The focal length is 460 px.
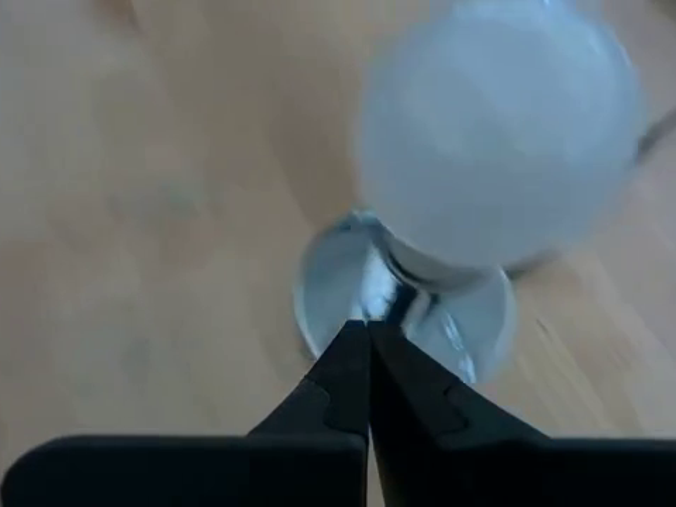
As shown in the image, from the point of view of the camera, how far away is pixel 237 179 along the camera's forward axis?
0.251m

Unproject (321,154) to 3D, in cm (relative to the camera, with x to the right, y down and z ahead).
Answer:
(-1.0, -5.6, 26.0)

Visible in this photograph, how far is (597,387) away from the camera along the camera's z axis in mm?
212

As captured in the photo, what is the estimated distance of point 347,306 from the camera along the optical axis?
0.222 m

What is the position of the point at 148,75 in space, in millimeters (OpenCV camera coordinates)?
(-119, -111, 280)

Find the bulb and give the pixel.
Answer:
[502,135]

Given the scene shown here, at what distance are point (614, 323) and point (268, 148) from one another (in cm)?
20.0

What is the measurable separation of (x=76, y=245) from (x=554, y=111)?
227 mm

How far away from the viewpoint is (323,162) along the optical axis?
0.842 feet

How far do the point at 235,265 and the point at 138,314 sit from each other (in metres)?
0.052

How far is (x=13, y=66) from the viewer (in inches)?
11.01

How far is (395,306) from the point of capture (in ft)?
0.729

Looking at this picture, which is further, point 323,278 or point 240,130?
point 240,130

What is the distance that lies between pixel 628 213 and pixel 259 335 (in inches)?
8.10

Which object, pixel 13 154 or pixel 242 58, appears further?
pixel 242 58

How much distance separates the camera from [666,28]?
1.017ft

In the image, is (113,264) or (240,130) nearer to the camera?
(113,264)

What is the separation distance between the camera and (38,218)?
0.775 feet
